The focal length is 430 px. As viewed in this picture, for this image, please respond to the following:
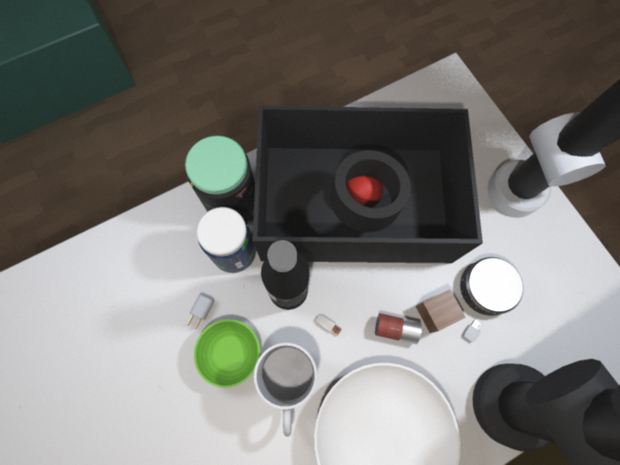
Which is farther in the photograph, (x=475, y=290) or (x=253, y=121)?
(x=253, y=121)

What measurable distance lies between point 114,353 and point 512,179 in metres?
0.652

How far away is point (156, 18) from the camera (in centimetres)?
165.0

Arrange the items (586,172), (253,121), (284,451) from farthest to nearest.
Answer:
(253,121)
(284,451)
(586,172)

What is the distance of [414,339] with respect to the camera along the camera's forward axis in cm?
62.0

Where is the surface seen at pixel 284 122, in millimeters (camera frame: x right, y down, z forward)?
(-39, -165, 651)

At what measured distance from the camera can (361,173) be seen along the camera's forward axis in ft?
2.109

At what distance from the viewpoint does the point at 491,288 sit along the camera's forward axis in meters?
0.637

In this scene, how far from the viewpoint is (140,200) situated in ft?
4.726

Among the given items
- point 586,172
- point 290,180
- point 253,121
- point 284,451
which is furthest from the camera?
point 253,121

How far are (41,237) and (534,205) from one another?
1.412 meters

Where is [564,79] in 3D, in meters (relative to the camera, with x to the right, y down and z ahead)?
(0.941, -0.566, 1.608)

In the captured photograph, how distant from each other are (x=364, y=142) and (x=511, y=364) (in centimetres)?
39.7

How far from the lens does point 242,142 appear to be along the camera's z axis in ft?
4.950

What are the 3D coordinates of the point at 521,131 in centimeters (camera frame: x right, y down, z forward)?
(75.2, -35.9, 154.2)

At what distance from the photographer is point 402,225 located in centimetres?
69.5

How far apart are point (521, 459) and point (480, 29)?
4.822 feet

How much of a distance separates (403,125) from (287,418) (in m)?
0.443

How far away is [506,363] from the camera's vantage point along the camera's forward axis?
0.641m

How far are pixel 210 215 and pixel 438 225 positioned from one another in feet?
1.178

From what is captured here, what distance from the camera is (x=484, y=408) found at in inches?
23.21
